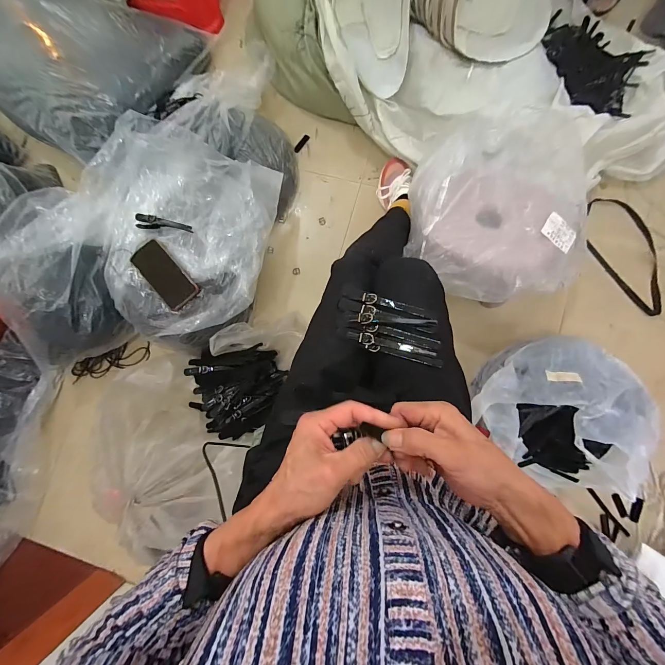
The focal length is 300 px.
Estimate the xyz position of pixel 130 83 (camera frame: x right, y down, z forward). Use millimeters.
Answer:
(-544, -673, 799)

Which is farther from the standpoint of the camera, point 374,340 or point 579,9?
point 579,9

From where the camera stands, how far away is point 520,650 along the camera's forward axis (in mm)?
144

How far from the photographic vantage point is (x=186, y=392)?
2.400 ft

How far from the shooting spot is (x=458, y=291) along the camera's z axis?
0.627 m

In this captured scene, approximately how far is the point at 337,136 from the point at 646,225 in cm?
86.5

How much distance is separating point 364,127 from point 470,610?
90.4cm

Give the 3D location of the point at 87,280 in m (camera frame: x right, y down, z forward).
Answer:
(-0.568, -0.121, 0.686)

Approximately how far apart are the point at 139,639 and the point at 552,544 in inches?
12.60

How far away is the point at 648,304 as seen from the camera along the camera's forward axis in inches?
29.38

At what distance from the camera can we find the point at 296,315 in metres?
0.786

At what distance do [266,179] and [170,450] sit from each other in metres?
0.693

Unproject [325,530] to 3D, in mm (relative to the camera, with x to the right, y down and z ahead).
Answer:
(-5, 143, 214)

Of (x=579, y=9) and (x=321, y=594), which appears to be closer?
(x=321, y=594)

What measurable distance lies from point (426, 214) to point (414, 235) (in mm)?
49

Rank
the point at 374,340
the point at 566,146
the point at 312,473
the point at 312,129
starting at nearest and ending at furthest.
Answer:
the point at 312,473
the point at 374,340
the point at 566,146
the point at 312,129

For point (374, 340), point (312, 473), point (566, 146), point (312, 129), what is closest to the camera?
point (312, 473)

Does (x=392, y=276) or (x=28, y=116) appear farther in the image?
(x=28, y=116)

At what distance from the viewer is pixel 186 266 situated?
2.175 ft

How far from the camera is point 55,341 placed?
2.359 ft

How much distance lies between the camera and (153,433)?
28.22 inches

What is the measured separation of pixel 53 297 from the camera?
26.20 inches

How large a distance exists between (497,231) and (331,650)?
0.663 m
